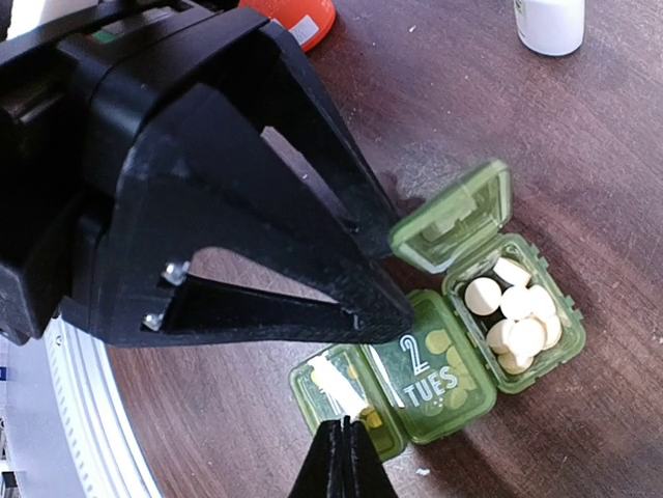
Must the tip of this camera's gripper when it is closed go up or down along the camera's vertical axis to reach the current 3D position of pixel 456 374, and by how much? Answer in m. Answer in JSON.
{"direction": "up", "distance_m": 0.020}

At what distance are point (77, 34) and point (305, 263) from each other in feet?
0.198

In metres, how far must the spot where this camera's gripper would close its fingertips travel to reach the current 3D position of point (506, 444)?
0.056

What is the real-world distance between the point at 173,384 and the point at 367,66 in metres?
0.197

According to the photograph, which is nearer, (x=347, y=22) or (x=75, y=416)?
(x=347, y=22)

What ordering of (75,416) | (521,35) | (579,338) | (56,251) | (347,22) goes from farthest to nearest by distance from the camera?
(75,416), (347,22), (521,35), (579,338), (56,251)

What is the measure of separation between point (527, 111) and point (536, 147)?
17 mm

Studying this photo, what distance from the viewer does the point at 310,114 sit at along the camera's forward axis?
85mm

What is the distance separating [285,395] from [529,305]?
102 millimetres

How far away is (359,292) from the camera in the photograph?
0.078 metres

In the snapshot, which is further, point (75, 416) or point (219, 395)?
point (75, 416)

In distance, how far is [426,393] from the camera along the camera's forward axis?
0.296ft

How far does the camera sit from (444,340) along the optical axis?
0.303 ft

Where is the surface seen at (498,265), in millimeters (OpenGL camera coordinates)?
(47, -5, -95)

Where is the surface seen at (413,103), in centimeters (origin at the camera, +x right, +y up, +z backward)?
(3.3, 6.2, -14.2)

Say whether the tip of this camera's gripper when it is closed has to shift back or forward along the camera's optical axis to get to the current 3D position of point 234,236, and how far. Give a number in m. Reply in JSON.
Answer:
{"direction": "back", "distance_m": 0.036}

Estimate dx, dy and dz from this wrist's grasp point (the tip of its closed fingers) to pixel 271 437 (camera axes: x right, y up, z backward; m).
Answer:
(-0.030, -0.028, -0.044)

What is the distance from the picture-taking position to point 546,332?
0.085 metres

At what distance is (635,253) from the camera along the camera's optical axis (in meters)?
0.088

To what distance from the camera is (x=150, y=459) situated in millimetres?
170

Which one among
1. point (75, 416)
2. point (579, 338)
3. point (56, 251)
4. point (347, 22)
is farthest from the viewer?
point (75, 416)

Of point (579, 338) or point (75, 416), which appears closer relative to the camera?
point (579, 338)

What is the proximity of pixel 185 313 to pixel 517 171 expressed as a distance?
0.382 ft

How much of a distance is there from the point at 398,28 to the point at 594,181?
0.122 metres

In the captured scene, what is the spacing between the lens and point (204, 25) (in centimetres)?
6.4

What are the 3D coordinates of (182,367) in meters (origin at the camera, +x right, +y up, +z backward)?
(-0.083, -0.065, -0.170)

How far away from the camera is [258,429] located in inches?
5.50
